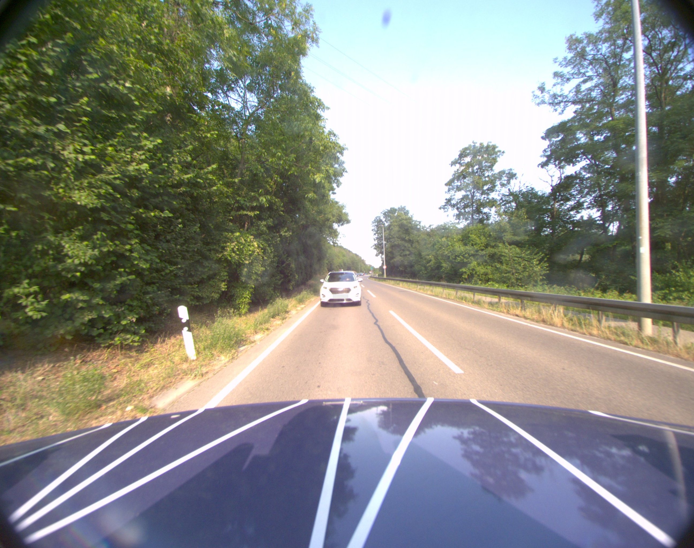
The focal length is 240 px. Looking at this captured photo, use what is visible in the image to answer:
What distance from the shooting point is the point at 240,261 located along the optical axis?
7974 mm

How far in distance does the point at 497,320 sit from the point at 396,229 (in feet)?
164

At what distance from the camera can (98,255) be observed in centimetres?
362

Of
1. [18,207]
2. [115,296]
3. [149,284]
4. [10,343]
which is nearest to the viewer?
[18,207]

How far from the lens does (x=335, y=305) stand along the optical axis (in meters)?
12.5

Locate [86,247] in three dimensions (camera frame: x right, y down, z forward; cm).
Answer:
(-419, -47, 391)

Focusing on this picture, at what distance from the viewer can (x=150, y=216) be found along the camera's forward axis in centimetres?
502

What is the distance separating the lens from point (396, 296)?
53.2ft

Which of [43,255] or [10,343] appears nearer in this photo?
[43,255]

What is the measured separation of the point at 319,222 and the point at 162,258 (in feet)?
39.1

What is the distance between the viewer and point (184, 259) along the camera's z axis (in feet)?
19.7

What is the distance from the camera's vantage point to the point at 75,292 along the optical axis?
13.1 feet

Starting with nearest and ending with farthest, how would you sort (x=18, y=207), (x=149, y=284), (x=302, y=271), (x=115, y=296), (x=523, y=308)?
1. (x=18, y=207)
2. (x=115, y=296)
3. (x=149, y=284)
4. (x=523, y=308)
5. (x=302, y=271)

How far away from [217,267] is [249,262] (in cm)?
176

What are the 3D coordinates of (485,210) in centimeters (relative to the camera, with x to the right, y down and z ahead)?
(1557, -753, 2774)

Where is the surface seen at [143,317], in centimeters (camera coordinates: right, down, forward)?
(-415, 82, 495)

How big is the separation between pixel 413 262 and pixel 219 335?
127 ft

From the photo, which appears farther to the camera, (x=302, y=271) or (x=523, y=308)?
(x=302, y=271)

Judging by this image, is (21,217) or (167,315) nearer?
(21,217)

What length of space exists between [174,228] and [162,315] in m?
2.18

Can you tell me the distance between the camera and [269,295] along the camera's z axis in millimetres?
11398

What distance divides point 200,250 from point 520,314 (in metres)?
10.3

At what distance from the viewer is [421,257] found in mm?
40151
